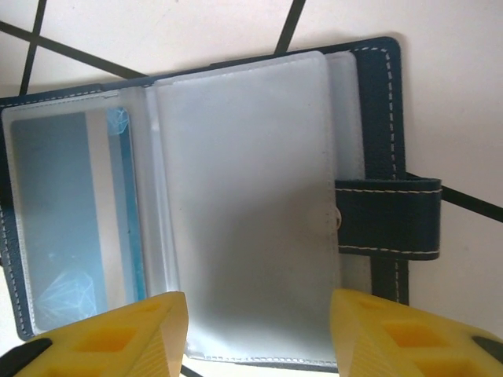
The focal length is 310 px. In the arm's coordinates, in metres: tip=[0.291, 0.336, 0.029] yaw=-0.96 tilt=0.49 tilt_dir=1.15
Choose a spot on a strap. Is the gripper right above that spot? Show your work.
Strap: at (398, 211)
Going straight down, the gripper lands at: (264, 295)
Offset right in the picture ≈ 0.039 m
Offset up in the picture ≈ 0.028 m
Picture right, in the arm's axes = (cos(yaw), sin(yaw)) = (cos(-0.96), sin(-0.96)) = (0.574, -0.819)
Picture up, in the arm's axes = (-sin(yaw), cos(yaw)) = (0.819, 0.574)
Move = offset right · picture right + offset up · picture up = 0.039 · (0.574, -0.819) + 0.028 · (0.819, 0.574) = (0.045, -0.016) m
New position = tip + move = (0.291, 0.336) + (0.045, -0.016) = (0.336, 0.320) m
Distance to move = √(0.045² + (-0.016)²) = 0.048 m
Lined up (within 0.02 m)? 0.048 ≥ 0.02, so no
